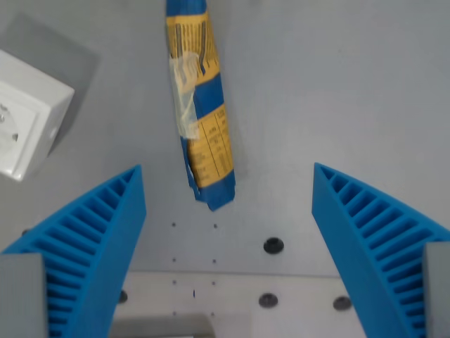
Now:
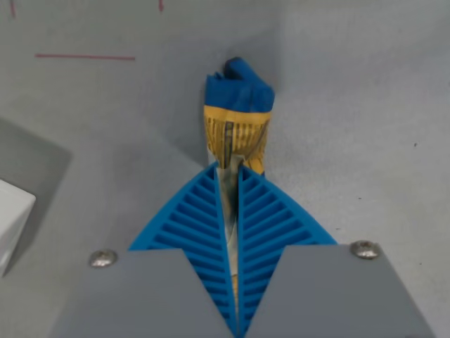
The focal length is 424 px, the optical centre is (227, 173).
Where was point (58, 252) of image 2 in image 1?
[89, 136]
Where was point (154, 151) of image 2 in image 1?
[158, 56]
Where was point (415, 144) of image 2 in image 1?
[340, 52]
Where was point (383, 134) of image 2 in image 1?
[318, 44]
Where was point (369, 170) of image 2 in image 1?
[309, 72]
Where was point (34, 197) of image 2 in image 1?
[73, 90]
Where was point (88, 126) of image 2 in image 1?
[112, 37]
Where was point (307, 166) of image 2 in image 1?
[266, 69]
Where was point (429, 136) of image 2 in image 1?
[350, 46]
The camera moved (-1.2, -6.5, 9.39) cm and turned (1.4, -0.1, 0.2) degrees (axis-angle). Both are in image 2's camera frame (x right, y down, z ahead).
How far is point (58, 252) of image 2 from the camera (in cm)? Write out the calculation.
Same point in image 1: (89, 136)
Lens distortion: small
Without the rotation = (89, 136) rotated by (-1.4, 0.1, -0.2) degrees = (90, 147)
Parallax in y = 147 - 252 = -105 px
Pixels from centre = 147 - 173 = -26 px
Depth = (focal length * move down - pixels from centre * move ahead) / parallax = (424 * (-6.5) - (-26) * 9.39) / (-105) = (-2756 - (-244.14)) / (-105) = -2511.86 / (-105) = 23.9 cm
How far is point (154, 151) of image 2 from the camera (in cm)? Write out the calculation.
Same point in image 1: (158, 56)
Lens distortion: small
Without the rotation = (158, 56) rotated by (-1.4, 0.1, -0.2) degrees = (159, 67)
Parallax in y = 67 - 151 = -84 px
Pixels from centre = 67 - 173 = -106 px
Depth = (focal length * move down - pixels from centre * move ahead) / parallax = (424 * (-6.5) - (-106) * 9.39) / (-84) = (-2756 - (-995.34)) / (-84) = -1760.66 / (-84) = 21.0 cm
